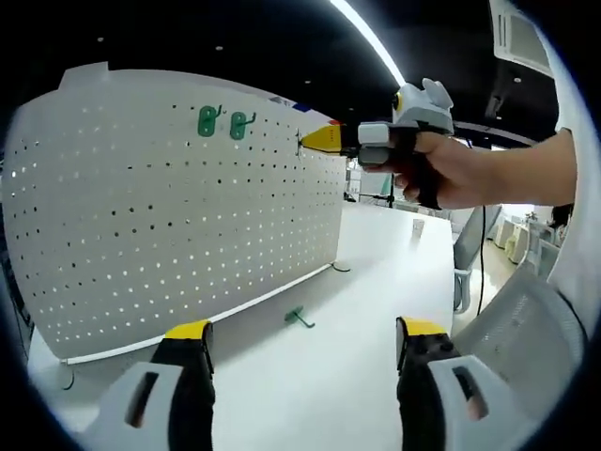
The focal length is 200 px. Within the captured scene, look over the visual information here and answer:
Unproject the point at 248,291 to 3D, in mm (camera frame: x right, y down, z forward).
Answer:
(-101, 115, 347)

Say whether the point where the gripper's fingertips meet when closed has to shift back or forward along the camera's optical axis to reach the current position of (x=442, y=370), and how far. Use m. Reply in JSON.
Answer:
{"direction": "back", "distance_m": 0.077}

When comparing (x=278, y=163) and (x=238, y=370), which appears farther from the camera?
(x=278, y=163)

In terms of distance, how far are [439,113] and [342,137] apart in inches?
4.85

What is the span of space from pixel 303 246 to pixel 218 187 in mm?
240

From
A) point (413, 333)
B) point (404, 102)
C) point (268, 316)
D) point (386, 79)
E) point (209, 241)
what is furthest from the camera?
point (386, 79)

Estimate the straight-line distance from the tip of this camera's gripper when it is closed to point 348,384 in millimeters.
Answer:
178

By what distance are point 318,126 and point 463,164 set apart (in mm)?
320

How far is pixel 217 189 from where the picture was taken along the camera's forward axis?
0.26m

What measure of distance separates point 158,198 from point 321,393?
315 mm

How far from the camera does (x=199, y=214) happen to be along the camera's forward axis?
0.25 meters

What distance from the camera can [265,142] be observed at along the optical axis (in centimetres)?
30.1

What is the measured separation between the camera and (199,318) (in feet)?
0.90

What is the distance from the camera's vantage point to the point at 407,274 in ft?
1.67

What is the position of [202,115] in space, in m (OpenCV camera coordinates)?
(-0.135, -0.154, 0.209)

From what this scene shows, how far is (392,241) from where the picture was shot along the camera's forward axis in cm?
81.3

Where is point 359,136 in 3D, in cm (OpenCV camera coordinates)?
(5.7, -9.5, 18.2)

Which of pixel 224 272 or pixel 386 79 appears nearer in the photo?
pixel 224 272

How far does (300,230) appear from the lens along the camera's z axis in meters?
0.42

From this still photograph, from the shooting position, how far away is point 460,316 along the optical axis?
2.237 feet

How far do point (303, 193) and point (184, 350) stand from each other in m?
0.36

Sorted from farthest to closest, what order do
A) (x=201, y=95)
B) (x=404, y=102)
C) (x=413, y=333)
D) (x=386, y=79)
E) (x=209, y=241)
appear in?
1. (x=386, y=79)
2. (x=209, y=241)
3. (x=201, y=95)
4. (x=404, y=102)
5. (x=413, y=333)

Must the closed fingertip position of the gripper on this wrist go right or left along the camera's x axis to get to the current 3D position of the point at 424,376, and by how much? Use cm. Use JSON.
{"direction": "right", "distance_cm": 4.9}

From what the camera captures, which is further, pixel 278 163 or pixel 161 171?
pixel 278 163

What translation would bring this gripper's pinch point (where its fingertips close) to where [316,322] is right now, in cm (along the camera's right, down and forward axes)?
(2.7, 11.4, 20.0)

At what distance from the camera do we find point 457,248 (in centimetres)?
92.3

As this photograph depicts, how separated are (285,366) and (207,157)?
1.003 ft
